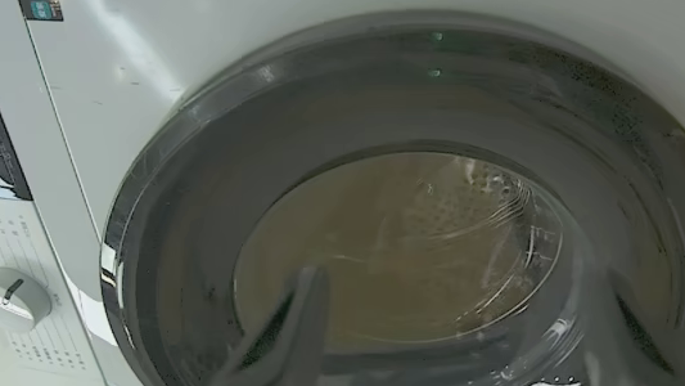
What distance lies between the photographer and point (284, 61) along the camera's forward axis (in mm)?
383

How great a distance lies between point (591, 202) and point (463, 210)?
136 mm

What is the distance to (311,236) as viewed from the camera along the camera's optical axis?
0.548 meters

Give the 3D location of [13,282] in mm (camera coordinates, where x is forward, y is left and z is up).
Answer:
(553, 265, -74)

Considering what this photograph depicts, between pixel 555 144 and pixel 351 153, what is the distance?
136 mm

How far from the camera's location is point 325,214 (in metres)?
0.538

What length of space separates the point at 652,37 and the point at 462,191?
0.654ft

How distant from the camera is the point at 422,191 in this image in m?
0.537

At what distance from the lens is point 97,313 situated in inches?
21.86

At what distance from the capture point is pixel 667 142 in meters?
0.390

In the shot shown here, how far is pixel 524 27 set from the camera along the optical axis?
15.40 inches

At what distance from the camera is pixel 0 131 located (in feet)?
1.569

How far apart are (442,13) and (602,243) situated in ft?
0.678

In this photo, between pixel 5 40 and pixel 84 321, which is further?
pixel 84 321

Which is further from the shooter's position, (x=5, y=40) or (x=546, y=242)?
(x=546, y=242)

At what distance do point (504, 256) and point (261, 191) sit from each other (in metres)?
0.240

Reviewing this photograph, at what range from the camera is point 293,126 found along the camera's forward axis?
410 millimetres

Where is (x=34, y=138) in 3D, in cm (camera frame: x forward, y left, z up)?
(47.5, 21.0, 3.6)

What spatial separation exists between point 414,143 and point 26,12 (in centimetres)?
24.9

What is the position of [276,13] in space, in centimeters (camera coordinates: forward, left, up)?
(41.2, 3.9, 11.0)
